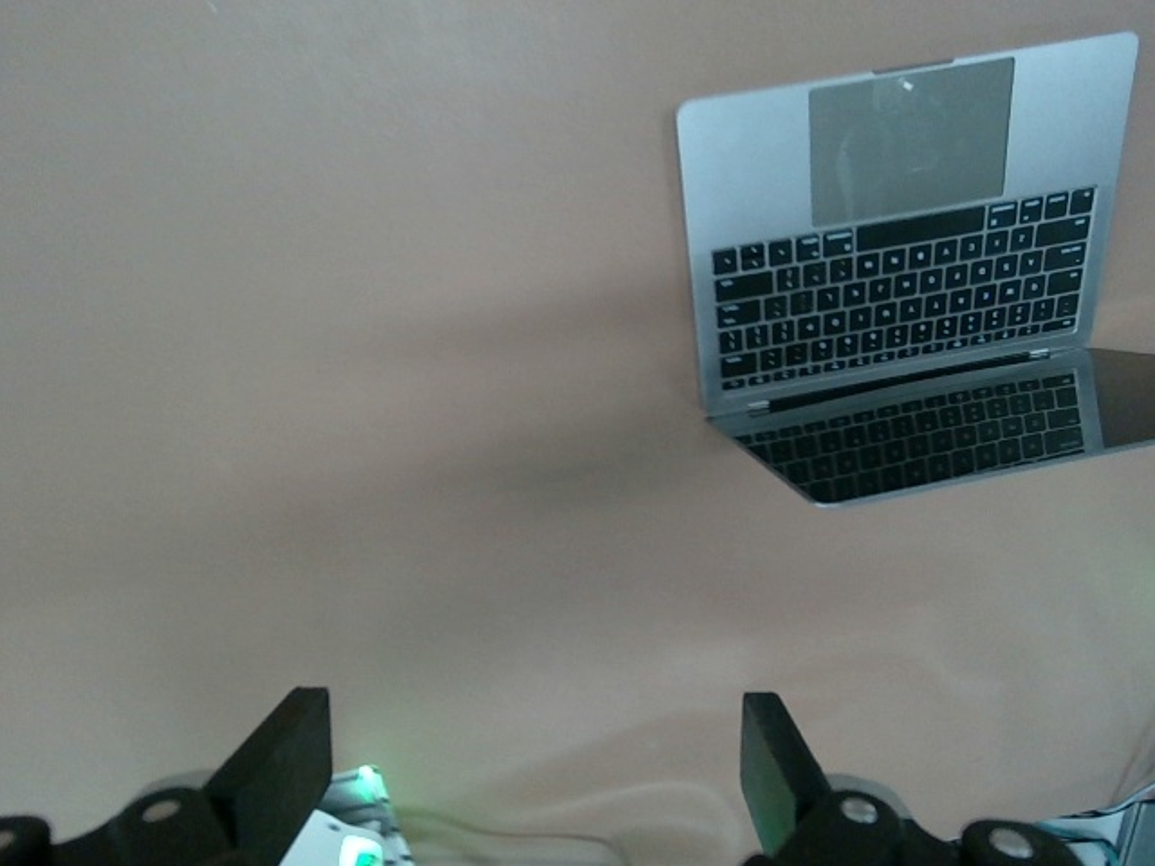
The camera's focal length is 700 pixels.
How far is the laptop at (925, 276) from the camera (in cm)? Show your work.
Physical span ≈ 30.8 cm
Edges: (694, 312), (1108, 248)
Span in pixels = √((1108 − 694)² + (312 − 248)²) = 419 px
Depth = focal length × physical span / span in pixels = 700 × 30.8 / 419 = 51.5 cm
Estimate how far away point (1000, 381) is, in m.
0.497
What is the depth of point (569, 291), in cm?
46.7
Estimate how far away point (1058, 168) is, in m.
0.473
